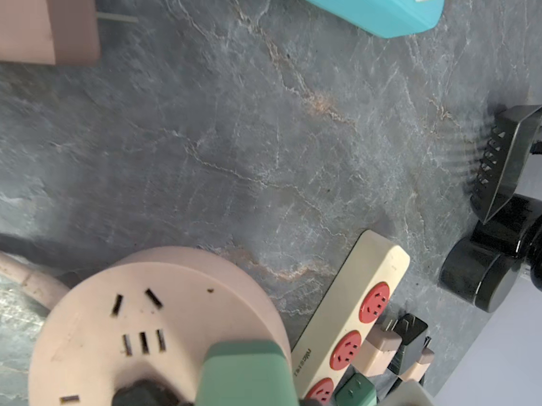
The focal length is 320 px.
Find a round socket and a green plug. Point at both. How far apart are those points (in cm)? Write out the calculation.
Round socket: pixel (376, 300), depth: about 26.5 cm
Green plug: pixel (356, 396), depth: about 35.9 cm
Gap across the image: about 11.9 cm
Depth gap = 35.9 - 26.5 = 9.4 cm
Straight-line distance = sqrt(gap across the image^2 + depth gap^2) = sqrt(11.9^2 + 9.4^2) = 15.2 cm
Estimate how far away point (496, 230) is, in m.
0.40
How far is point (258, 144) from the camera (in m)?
0.18
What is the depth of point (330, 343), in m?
0.26
